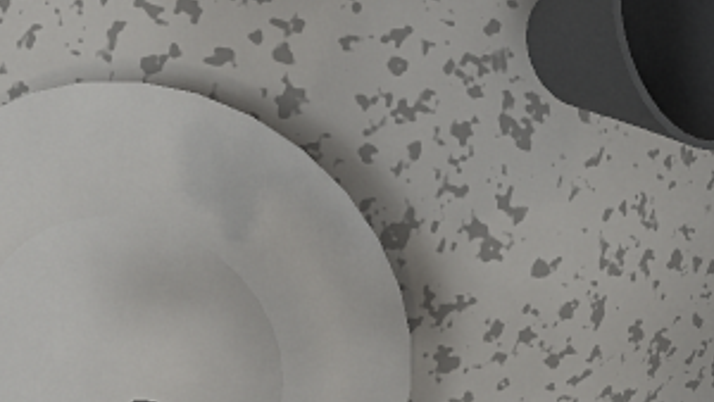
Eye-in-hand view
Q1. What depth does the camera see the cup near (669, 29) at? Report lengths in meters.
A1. Estimated at 0.187 meters.

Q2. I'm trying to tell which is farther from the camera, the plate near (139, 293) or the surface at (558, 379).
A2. The surface at (558, 379), by depth.

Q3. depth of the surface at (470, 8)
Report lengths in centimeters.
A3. Estimated at 20.5 centimeters.

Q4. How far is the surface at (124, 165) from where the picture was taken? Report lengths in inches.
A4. Roughly 7.2 inches.

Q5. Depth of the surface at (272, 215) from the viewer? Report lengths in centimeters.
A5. Roughly 19.4 centimeters.

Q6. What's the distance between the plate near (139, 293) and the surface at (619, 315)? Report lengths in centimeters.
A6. About 22.4 centimeters apart.

